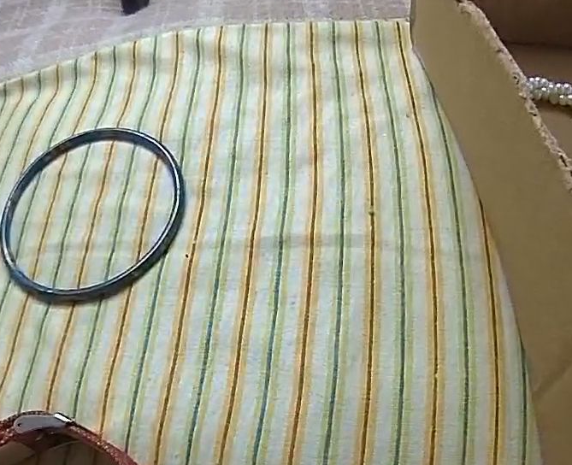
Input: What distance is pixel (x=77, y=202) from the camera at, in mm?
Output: 178 mm.
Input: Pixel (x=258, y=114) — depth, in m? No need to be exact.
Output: 0.19 m.
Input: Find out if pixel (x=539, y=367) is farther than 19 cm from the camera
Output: Nope.
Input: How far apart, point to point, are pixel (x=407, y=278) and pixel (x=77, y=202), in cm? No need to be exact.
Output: 11 cm.
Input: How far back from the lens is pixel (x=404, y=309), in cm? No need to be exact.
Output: 15 cm.
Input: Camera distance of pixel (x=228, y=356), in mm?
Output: 143 mm.
